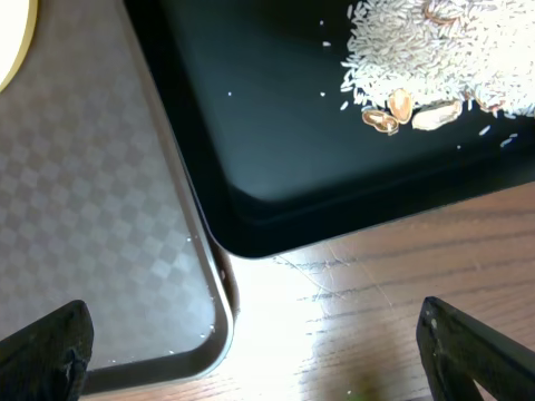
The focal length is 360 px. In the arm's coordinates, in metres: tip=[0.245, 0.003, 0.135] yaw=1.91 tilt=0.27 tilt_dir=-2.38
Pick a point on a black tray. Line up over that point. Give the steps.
Black tray: at (301, 176)
Where the gripper would land: (273, 211)
Gap right in the picture ≈ 0.017 m
Gap up in the picture ≈ 0.024 m
Picture right, in the arm's axes = (cos(yaw), sin(yaw)) = (cos(1.91), sin(1.91)) = (-0.333, 0.943)
Picture up, in the arm's axes = (-sin(yaw), cos(yaw)) = (-0.943, -0.333)
Move = gap right × picture right + gap up × picture up = 0.017 × (-0.333, 0.943) + 0.024 × (-0.943, -0.333) = (-0.028, 0.008) m
Target = tip + move = (0.245, 0.003) + (-0.028, 0.008) = (0.217, 0.011) m
Length of the move = √((-0.028)² + 0.008²) = 0.029 m
Lined up before the move (within 0.02 m)? 0.029 ≥ 0.02, so no
